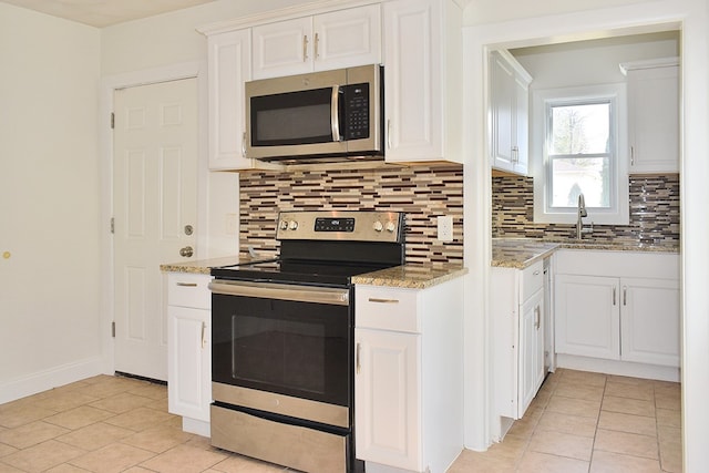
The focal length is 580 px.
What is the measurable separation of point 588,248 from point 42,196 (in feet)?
11.7

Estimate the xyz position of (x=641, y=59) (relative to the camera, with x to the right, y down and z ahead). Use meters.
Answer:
(2.11, -1.30, 4.25)

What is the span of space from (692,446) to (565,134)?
287cm

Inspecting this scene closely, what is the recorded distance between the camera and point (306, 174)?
323 cm

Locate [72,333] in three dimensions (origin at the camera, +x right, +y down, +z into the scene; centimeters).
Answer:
(-186, 64, 383)

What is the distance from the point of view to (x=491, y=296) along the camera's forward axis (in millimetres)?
2809

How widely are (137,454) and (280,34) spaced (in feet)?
6.99

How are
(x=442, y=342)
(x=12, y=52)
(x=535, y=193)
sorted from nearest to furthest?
(x=442, y=342) < (x=12, y=52) < (x=535, y=193)

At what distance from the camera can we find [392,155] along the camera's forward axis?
261 centimetres

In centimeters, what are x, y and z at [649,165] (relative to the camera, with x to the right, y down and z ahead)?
(206, -49, 405)

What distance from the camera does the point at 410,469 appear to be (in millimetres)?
2301

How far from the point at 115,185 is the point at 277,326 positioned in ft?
6.57

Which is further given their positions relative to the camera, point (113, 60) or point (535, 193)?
point (535, 193)

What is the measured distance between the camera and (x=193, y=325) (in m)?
2.85

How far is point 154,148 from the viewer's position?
376 cm

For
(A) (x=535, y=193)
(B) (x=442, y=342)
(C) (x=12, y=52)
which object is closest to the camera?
(B) (x=442, y=342)

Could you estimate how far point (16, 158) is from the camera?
11.5 ft

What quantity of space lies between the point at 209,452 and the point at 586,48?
3.84m

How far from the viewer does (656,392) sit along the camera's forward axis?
3559 mm

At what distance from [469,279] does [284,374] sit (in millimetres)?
969

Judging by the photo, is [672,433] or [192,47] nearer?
[672,433]

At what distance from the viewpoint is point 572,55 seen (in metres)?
4.47
